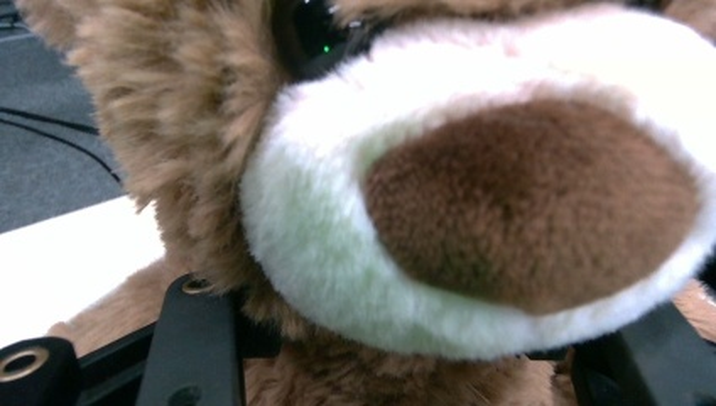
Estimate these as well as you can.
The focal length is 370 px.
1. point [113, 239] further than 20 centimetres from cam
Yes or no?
yes
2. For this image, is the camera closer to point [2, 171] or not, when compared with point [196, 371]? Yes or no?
no
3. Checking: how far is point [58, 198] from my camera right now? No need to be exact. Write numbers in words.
one hundred six centimetres
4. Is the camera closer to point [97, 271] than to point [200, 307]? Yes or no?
no
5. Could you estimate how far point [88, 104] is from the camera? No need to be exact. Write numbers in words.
one hundred thirty-one centimetres
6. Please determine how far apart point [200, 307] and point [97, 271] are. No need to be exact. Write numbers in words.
thirty-one centimetres
